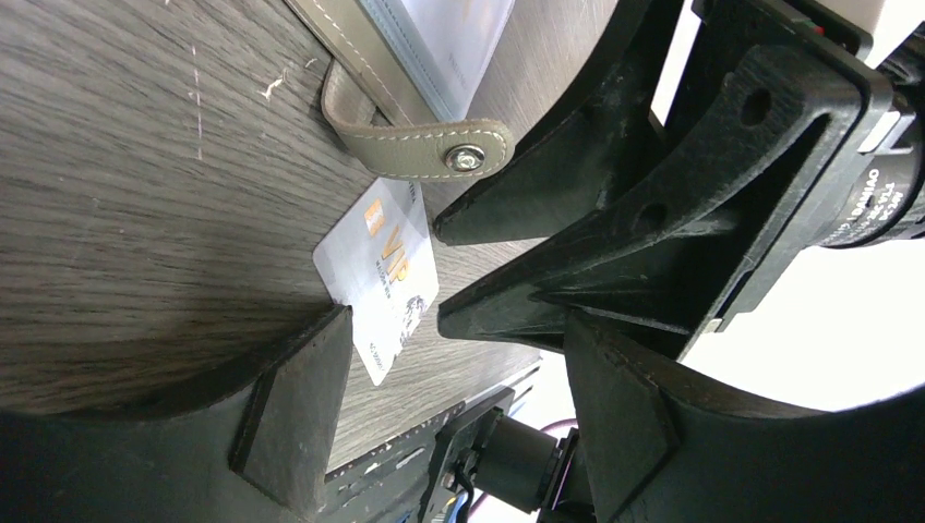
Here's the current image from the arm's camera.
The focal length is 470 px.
**Looking at the image, how far left or right of the fingertips is the card holder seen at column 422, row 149?**
7 millimetres to the left

**am I lined up on the white VIP card seen at column 374, row 253 to within 40 millimetres
(yes/no)**
yes

**From this vantage point, how far off is the card holder?**
111 millimetres

